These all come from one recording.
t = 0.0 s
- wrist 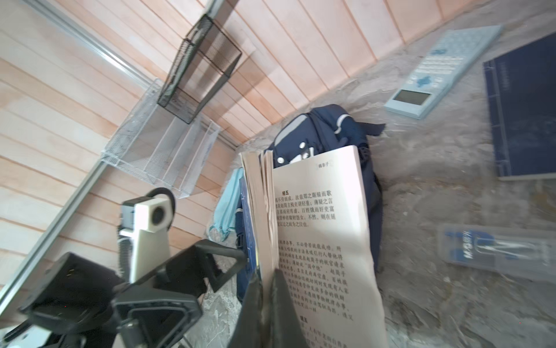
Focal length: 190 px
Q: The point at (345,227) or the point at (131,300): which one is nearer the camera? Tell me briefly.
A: The point at (345,227) is nearer.
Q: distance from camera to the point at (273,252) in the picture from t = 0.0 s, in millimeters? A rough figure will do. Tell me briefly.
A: 90mm or so.
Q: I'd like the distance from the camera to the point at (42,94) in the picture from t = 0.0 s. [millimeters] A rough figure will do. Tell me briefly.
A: It's about 634mm away.
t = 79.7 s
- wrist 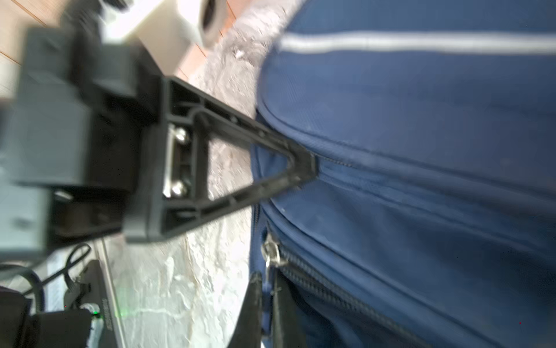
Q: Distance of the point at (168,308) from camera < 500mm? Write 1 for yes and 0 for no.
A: 1
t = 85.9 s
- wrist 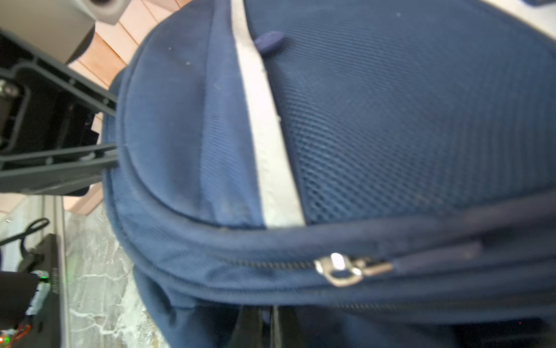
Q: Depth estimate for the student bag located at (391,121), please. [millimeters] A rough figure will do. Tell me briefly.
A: Maybe 64mm.
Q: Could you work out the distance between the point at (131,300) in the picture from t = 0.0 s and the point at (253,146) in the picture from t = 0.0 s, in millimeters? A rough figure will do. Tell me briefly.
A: I get 721mm.
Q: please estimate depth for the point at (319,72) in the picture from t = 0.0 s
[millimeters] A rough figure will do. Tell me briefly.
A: Roughly 603mm from the viewpoint.
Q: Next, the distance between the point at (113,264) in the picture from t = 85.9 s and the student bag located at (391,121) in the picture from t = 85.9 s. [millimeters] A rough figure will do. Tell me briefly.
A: Estimated: 342mm.
